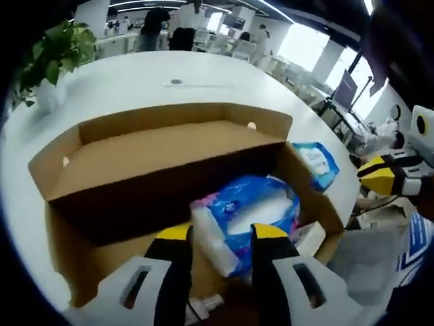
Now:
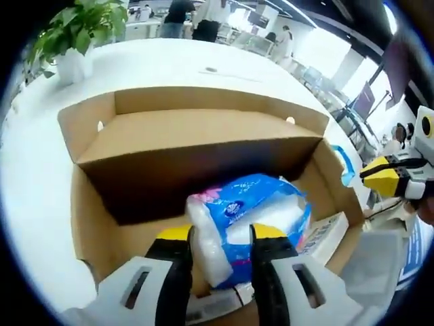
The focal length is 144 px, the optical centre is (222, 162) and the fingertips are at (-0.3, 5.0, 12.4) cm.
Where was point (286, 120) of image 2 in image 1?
[248, 126]
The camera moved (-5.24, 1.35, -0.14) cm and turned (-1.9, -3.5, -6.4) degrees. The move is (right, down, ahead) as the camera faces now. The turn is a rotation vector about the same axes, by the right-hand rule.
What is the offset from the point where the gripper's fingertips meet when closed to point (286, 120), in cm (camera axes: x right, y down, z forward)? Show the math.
Match in image 1: (248, 126)
Lens distortion: too large to triangulate
Estimated depth ≈ 24.9 cm
Right of the camera ≈ 12.3 cm
Down from the camera ≈ -8.0 cm
From the fingertips = (right, down, depth) − fingertips = (12.3, -8.0, 24.9) − (-0.3, 5.0, 12.4) = (12.6, -13.0, 12.5) cm
If I closed now, would that point be between the fingertips? no
